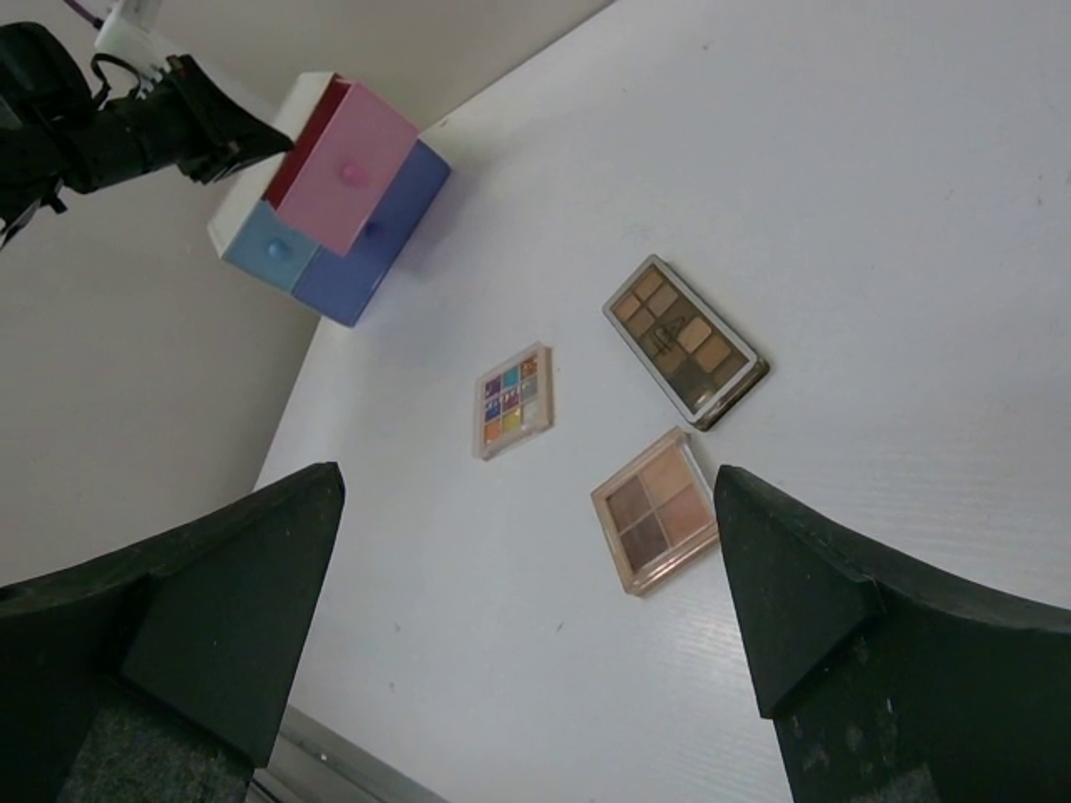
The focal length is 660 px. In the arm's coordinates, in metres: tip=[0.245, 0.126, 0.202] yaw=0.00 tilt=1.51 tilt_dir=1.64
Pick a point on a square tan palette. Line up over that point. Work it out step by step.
Square tan palette: at (656, 506)
Spot straight below the gripper: (870, 641)
Offset right in the image ≈ -0.089 m
Offset up in the image ≈ 0.085 m
Image right, in the arm's axes = (cos(yaw), sin(yaw)) = (cos(0.00), sin(0.00)) = (1.000, 0.000)
Image up, in the arm's axes = (-sin(yaw), cos(yaw)) = (0.000, 1.000)
Move = offset right × image right + offset up × image up = -0.089 × (1.000, 0.000) + 0.085 × (0.000, 1.000) = (-0.089, 0.085) m
Target = tip + move = (0.245, 0.126) + (-0.089, 0.085) = (0.156, 0.211) m
Distance to move = √((-0.089)² + 0.085²) = 0.123 m
Lined up before the move (within 0.02 m)? 0.123 ≥ 0.02, so no
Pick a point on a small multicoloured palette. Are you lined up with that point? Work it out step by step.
Small multicoloured palette: at (514, 405)
Spot straight below the gripper: (870, 641)
Offset right in the image ≈ -0.203 m
Offset up in the image ≈ 0.202 m
Image right, in the arm's axes = (cos(yaw), sin(yaw)) = (cos(0.00), sin(0.00)) = (1.000, 0.000)
Image up, in the arm's axes = (-sin(yaw), cos(yaw)) = (0.000, 1.000)
Move = offset right × image right + offset up × image up = -0.203 × (1.000, 0.000) + 0.202 × (0.000, 1.000) = (-0.203, 0.202) m
Target = tip + move = (0.245, 0.126) + (-0.203, 0.202) = (0.042, 0.328) m
Distance to move = √((-0.203)² + 0.202²) = 0.286 m
Lined up (within 0.02 m)? 0.286 ≥ 0.02, so no
